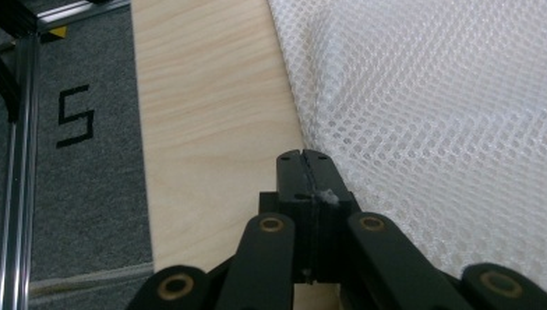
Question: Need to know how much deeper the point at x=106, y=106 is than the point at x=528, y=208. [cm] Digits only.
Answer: 89.7

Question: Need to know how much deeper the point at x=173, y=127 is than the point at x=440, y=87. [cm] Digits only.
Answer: 2.7

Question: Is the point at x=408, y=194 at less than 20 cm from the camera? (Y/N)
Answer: Y

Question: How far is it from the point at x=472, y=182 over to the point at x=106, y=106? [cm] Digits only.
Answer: 111.2

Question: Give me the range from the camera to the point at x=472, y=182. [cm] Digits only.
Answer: 12.9

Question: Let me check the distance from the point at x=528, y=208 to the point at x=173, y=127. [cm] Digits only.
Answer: 17.3

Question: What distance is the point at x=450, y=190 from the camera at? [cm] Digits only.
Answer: 13.0

